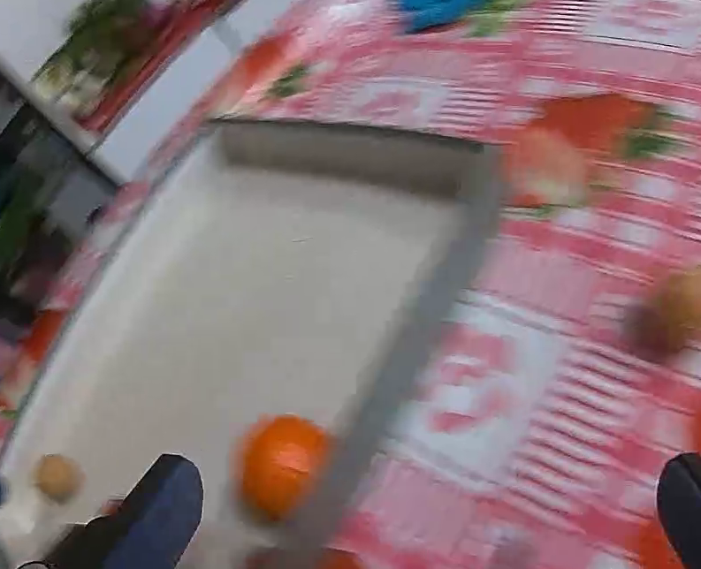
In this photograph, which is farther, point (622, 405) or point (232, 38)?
point (232, 38)

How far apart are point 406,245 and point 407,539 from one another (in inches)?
5.07

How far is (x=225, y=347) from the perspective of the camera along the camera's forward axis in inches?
10.57

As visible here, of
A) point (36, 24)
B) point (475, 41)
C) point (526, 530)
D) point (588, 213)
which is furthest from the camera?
point (36, 24)

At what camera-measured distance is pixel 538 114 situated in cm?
25.8

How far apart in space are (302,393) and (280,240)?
93mm

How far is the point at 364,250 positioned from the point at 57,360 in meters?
0.20

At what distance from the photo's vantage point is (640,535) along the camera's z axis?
141 millimetres

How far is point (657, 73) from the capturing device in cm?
23.6

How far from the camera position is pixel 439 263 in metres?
0.19

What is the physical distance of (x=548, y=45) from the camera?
285 millimetres

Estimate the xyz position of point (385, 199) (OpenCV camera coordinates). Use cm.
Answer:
(1.7, -4.2, 26.8)

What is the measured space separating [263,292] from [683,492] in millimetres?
221

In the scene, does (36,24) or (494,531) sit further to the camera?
(36,24)

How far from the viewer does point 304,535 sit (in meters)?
0.17

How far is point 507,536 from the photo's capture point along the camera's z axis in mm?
163

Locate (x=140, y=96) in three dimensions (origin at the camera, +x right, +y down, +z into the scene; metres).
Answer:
(-0.630, -0.547, 1.450)

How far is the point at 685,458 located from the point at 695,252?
12.2 centimetres

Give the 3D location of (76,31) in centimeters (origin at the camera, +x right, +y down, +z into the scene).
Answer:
(-87.7, -78.1, 140.9)

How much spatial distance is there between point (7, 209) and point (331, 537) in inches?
59.66

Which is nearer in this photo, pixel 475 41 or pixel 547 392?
pixel 547 392

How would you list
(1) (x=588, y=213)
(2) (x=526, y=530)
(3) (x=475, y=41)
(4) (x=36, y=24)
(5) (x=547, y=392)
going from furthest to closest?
(4) (x=36, y=24), (3) (x=475, y=41), (1) (x=588, y=213), (5) (x=547, y=392), (2) (x=526, y=530)

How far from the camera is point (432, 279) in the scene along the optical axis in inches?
7.55
